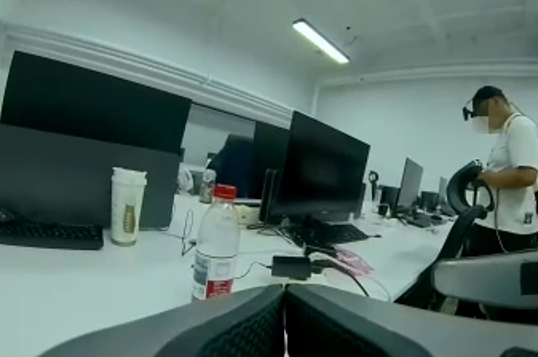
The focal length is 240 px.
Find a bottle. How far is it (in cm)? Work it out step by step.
Pixel: (219, 227)
Edges: (197, 240), (238, 247)
Size in pixels = √((238 − 197)² + (247 − 240)²) = 42 px
Actual size ≈ 6.1 cm
Depth = focal length × actual size / size in pixels = 240 × 6.1 / 42 = 34.9 cm
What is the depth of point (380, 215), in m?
1.739
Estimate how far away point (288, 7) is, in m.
3.198
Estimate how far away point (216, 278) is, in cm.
32.6
